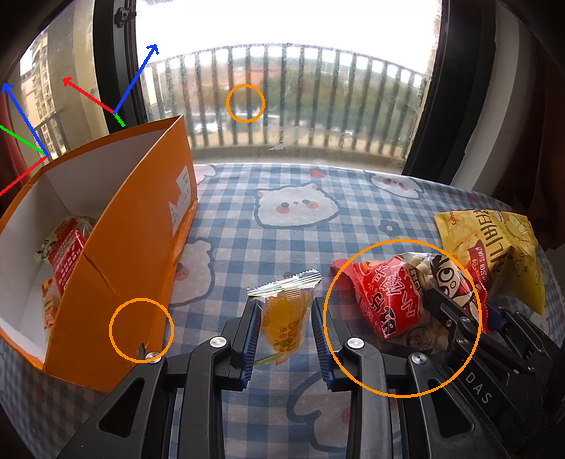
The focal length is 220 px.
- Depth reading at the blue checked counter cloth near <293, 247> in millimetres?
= 221
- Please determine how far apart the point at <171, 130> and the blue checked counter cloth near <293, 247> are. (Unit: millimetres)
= 163
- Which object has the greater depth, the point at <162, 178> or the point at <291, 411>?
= point at <162, 178>
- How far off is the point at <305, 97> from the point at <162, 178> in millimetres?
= 420
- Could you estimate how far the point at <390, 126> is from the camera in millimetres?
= 450
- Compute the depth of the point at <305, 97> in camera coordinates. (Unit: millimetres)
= 414
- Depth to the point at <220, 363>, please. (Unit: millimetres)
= 71
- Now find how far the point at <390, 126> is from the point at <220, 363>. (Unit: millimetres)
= 594
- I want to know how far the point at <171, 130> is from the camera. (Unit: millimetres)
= 151
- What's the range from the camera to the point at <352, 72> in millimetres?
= 355
